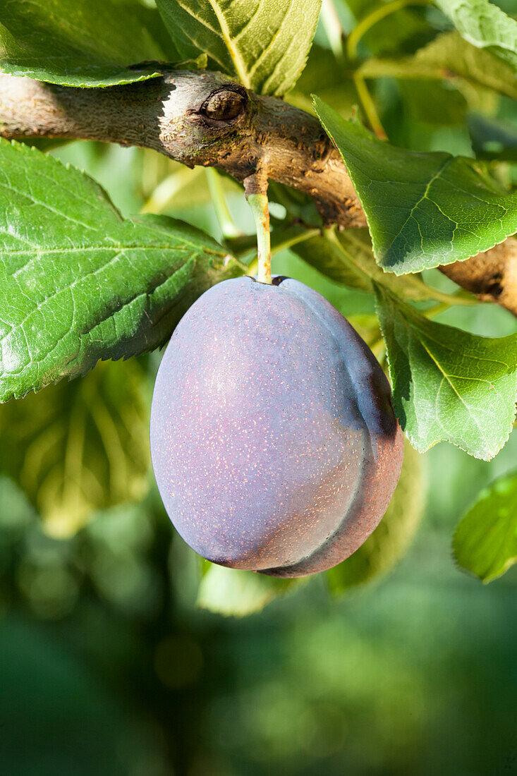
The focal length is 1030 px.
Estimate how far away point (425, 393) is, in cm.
17.7
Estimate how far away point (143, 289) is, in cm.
17.9
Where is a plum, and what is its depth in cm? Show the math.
Pixel: (271, 431)
Endpoints: (244, 277), (300, 575)
Size in the image = sqrt((300 - 244)**2 + (575 - 277)**2) = 303 px
True size ~ 4.9 cm
Depth = focal length * true size / size in the image = 1030 * 4.9 / 303 = 16.7 cm
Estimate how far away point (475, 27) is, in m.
0.198
